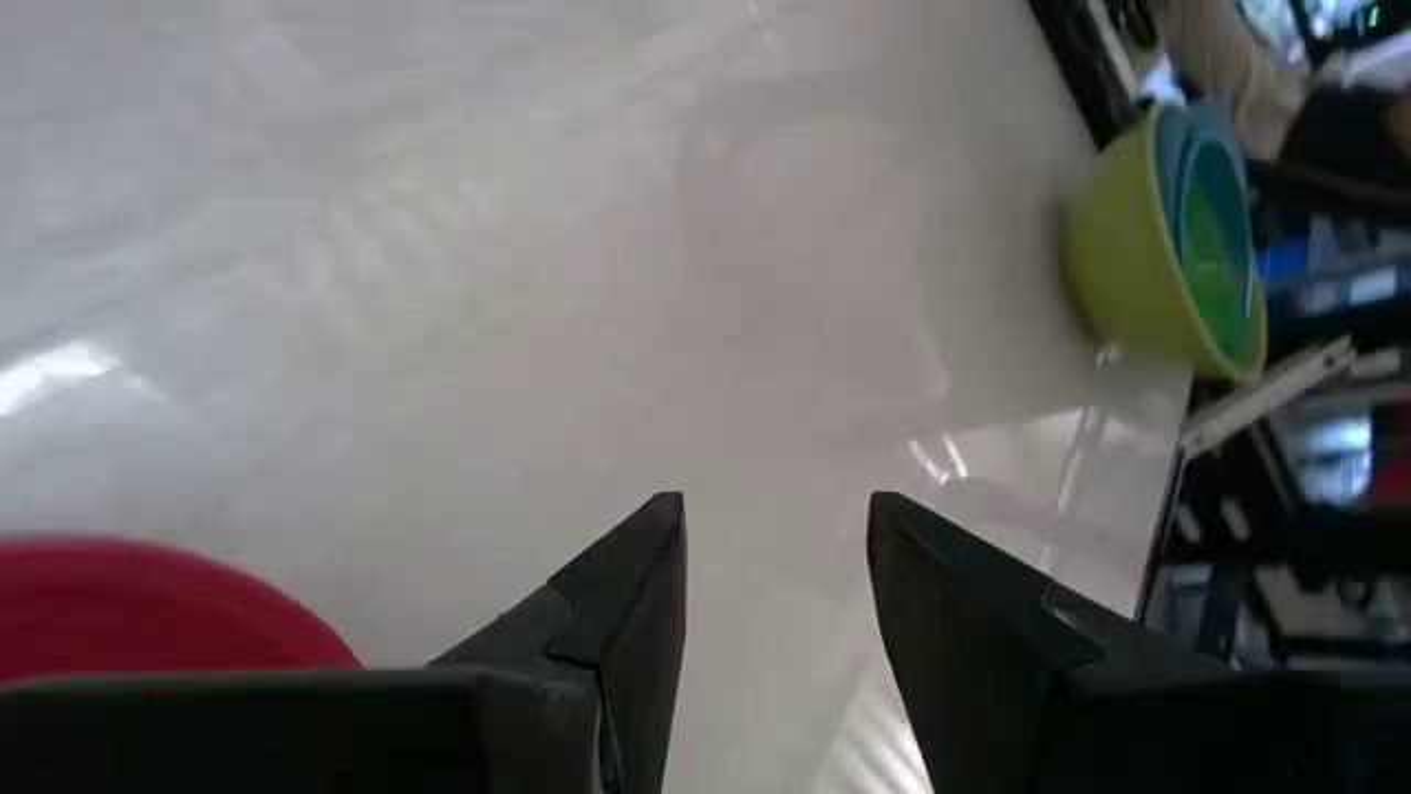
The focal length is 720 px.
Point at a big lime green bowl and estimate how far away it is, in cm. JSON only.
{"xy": [1125, 250], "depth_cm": 42.2}
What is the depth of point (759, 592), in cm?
26.9
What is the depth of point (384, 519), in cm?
18.9
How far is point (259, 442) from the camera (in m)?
0.173
